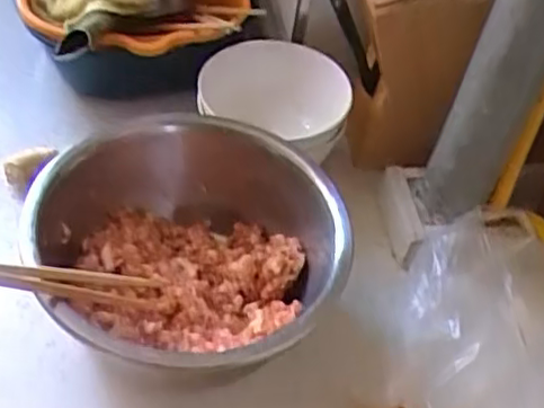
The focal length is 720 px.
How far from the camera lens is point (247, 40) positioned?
64.4 centimetres

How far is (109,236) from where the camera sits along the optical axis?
57.4 centimetres

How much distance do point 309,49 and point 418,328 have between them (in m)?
0.269

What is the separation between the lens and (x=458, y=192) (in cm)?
59.9

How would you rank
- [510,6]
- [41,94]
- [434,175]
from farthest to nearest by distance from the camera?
1. [41,94]
2. [434,175]
3. [510,6]

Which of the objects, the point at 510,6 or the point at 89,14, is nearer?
the point at 510,6

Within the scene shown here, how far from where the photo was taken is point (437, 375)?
0.532 metres

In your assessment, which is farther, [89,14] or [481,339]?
[89,14]

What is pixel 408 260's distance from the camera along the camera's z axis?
2.025 feet

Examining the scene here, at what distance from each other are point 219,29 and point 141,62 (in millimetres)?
81

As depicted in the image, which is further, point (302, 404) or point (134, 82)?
point (134, 82)

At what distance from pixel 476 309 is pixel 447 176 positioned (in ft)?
0.367

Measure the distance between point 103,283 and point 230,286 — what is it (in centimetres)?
10.7

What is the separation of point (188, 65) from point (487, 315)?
1.066ft

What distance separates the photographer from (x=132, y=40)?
0.630 meters

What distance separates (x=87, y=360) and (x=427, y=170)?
1.033 feet

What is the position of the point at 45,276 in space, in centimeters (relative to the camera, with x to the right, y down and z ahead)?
(-14.2, 4.6, 45.3)

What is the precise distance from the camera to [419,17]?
563mm

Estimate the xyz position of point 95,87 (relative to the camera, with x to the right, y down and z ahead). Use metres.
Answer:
(-0.170, -0.112, 0.693)

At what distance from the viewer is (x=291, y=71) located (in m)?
0.660

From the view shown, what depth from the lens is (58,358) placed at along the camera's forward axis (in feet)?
1.765

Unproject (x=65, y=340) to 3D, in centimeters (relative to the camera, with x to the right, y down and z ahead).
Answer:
(-15.3, 10.2, 53.5)

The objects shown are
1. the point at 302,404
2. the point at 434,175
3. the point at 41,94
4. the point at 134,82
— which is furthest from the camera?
the point at 41,94
